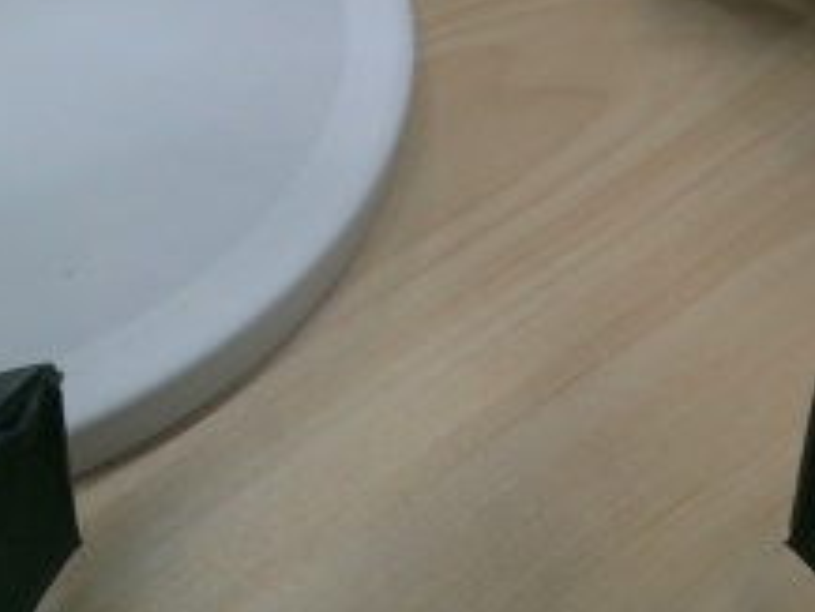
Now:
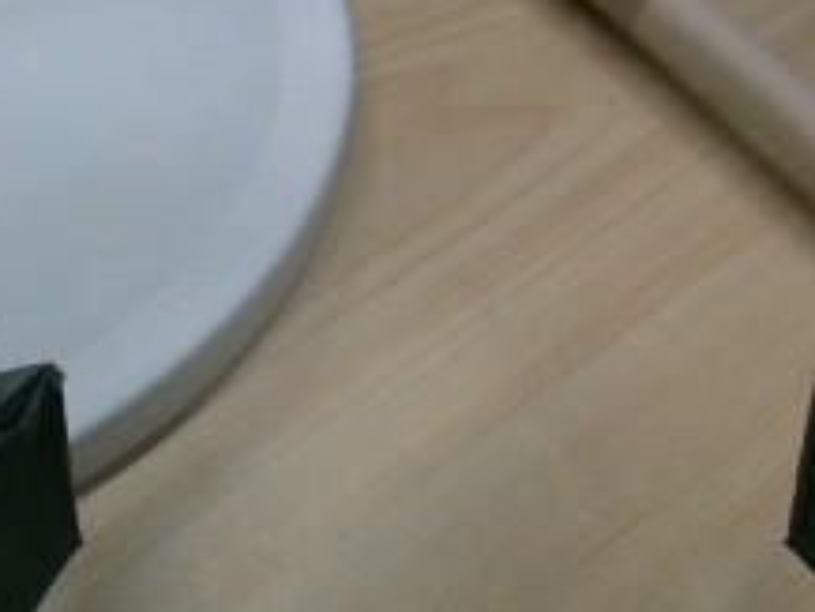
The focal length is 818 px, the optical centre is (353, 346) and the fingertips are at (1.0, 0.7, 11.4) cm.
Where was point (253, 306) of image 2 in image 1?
[315, 274]
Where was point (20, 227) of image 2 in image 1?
[84, 192]
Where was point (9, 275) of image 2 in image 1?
[72, 239]
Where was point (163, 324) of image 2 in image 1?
[225, 291]
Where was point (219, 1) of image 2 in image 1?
out of view
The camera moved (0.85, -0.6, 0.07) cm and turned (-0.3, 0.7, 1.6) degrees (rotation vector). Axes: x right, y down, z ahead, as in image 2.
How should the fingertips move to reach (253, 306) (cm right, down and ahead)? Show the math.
Same point in image 1: (315, 274)
Lens distortion: small
With the camera's turn undone = (315, 274) rotated by (0.3, -0.7, -1.6) degrees = (303, 271)
Shift in x = 303 - 253 = 50 px
Pixels from centre = 303 - 353 = -50 px
Depth = (focal length × move right - pixels from centre × move ahead) / shift = (818 × 0.85 - (-50) × 0.07) / 50 = (695.3 - (-3.5)) / 50 = 698.8 / 50 = 14.0 cm
Right of the camera = (x - centre x) × depth / focal length = (253 - 353) × 14.0 / 818 = -1.7 cm
Down from the camera = (y - centre y) × depth / focal length = (306 - 346) × 14.0 / 818 = -0.7 cm
Offset = (right, down, depth) - fingertips = (-1.7, -0.7, 14.0) - (1.0, 0.7, 11.4) = (-2.7, -1.4, 2.6) cm
Between the fingers? no
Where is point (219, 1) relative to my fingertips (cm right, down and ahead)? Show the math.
Same point in image 1: out of view, so can't triangulate
Depth by eye ≈ 16.3 cm
Right of the camera = (x - centre x) × depth / focal length = (219 - 353) × 16.3 / 818 = -2.7 cm
Down from the camera = (y - centre y) × depth / focal length = (1 - 346) × 16.3 / 818 = -6.9 cm
Offset = (right, down, depth) - fingertips = (-2.7, -6.9, 16.3) - (1.0, 0.7, 11.4) = (-3.7, -7.6, 4.9) cm
Between the fingers? no
